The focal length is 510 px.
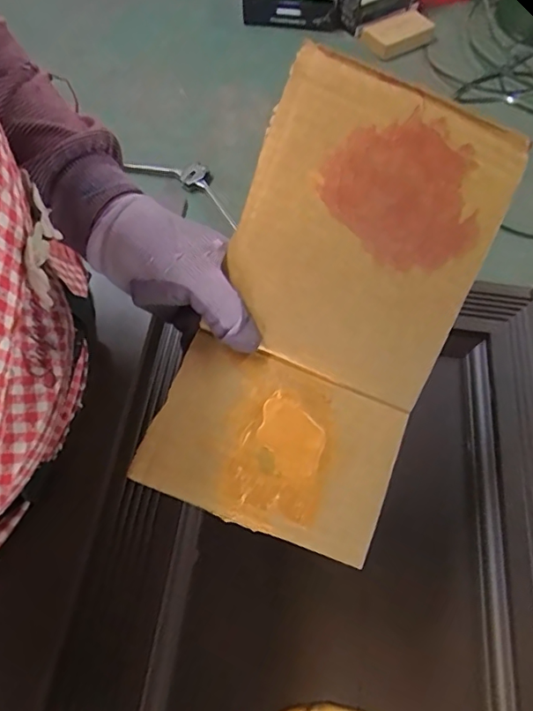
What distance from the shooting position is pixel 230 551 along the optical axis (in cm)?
49.3

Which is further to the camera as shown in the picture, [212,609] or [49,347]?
[212,609]

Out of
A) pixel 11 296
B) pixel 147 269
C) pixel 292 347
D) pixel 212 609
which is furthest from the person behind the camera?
pixel 212 609

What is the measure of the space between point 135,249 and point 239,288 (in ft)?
0.228

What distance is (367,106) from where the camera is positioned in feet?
1.052

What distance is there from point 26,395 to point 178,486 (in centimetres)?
10.6

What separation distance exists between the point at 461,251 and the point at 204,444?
0.684 ft

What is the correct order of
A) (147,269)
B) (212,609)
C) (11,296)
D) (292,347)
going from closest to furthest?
1. (11,296)
2. (147,269)
3. (292,347)
4. (212,609)

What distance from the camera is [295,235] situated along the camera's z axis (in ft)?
1.081

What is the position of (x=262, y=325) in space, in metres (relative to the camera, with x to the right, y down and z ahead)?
(-0.003, -0.020, 0.345)

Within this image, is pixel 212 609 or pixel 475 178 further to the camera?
pixel 212 609

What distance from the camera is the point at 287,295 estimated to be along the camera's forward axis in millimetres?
341

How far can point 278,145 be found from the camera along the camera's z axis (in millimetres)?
325

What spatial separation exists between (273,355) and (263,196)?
4.11 inches

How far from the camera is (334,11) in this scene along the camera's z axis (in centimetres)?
224.0

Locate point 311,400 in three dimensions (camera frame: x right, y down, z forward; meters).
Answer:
(0.030, 0.031, 0.344)

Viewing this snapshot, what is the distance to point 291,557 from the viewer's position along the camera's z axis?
0.484 m

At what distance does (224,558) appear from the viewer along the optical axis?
493mm

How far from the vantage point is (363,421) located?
1.135 feet

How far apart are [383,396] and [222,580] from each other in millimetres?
266

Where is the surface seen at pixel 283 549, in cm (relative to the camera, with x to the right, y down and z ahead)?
(1.6, 18.4, 48.6)

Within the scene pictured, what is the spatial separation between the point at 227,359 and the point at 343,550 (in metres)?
0.144

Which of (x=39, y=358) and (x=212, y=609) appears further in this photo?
(x=212, y=609)
